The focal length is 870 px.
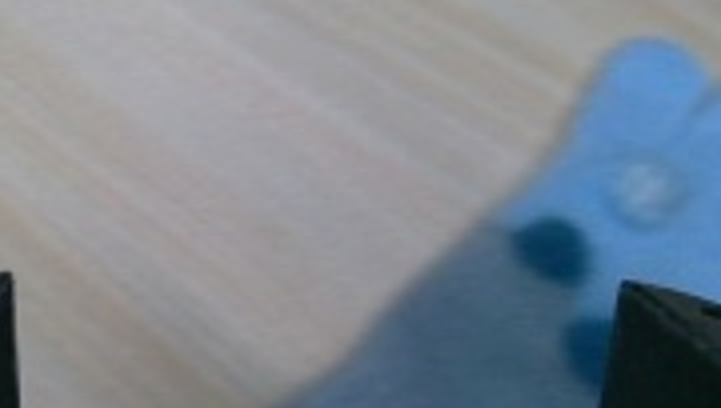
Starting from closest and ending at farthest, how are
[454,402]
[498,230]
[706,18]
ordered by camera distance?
[454,402]
[498,230]
[706,18]

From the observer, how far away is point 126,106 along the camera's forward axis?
0.168 meters

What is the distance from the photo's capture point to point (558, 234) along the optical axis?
158mm

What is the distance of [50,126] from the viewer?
0.165 meters

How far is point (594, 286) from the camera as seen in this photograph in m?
0.154

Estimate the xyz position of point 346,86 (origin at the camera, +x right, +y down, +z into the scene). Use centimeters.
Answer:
(-0.3, -2.3, 17.4)

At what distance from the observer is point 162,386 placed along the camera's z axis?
147 millimetres

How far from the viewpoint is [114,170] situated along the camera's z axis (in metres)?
0.163

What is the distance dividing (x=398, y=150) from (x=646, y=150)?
0.044 meters

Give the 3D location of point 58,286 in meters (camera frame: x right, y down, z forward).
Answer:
(-0.055, 0.015, 0.153)

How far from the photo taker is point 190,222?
160 mm

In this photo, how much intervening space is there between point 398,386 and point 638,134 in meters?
0.066

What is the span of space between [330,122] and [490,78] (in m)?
0.033

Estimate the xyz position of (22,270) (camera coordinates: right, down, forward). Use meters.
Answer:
(-0.062, 0.012, 0.153)

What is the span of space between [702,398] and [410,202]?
0.280 feet

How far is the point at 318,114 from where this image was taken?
0.171 m

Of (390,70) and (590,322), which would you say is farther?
(390,70)

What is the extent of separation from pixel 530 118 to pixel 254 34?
5.6cm

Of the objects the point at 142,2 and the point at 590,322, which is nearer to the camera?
the point at 590,322

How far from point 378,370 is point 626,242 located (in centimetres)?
4.8

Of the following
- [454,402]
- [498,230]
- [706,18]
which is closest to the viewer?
[454,402]

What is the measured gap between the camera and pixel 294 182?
16.5cm
